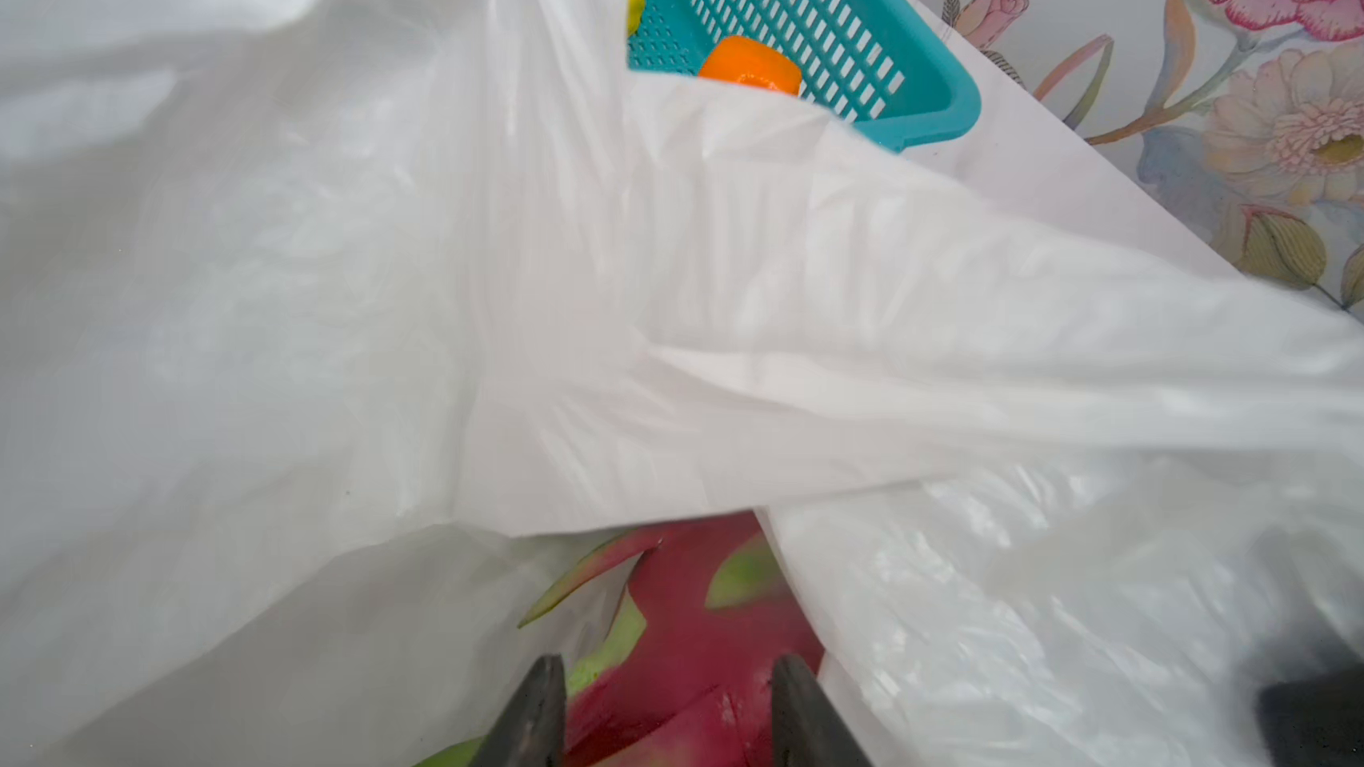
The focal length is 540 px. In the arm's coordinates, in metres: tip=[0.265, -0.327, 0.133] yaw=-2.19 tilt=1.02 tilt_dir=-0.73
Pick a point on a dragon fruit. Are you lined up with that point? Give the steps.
Dragon fruit: at (668, 721)
Going straight down, the gripper lands at: (620, 708)
Error right in the picture ~ 0.012 m
Error up in the picture ~ -0.004 m
Picture right, in the arm's axes = (cos(yaw), sin(yaw)) = (cos(-2.19), sin(-2.19)) = (-0.580, -0.814)
Picture up, in the arm's axes = (-sin(yaw), cos(yaw)) = (0.814, -0.580)
Move = error right * picture right + error up * picture up = 0.012 * (-0.580, -0.814) + (-0.004) * (0.814, -0.580) = (-0.010, -0.007) m
Goal = tip + move = (0.265, -0.327) + (-0.010, -0.007) = (0.255, -0.334) m
Length of the move = sqrt((-0.010)**2 + (-0.007)**2) = 0.012 m
Lined up (within 0.02 m)? 0.012 < 0.02, so yes
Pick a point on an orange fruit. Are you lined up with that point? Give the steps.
Orange fruit: at (748, 64)
Going straight down, the gripper lands at: (620, 708)
Error right in the picture ~ 0.056 m
Error up in the picture ~ 0.275 m
Picture right, in the arm's axes = (cos(yaw), sin(yaw)) = (cos(-2.19), sin(-2.19)) = (-0.580, -0.814)
Picture up, in the arm's axes = (-sin(yaw), cos(yaw)) = (0.814, -0.580)
Move = error right * picture right + error up * picture up = 0.056 * (-0.580, -0.814) + 0.275 * (0.814, -0.580) = (0.191, -0.205) m
Goal = tip + move = (0.265, -0.327) + (0.191, -0.205) = (0.456, -0.532) m
Length of the move = sqrt(0.191**2 + (-0.205)**2) = 0.280 m
Lined up (within 0.02 m)? 0.280 >= 0.02, so no
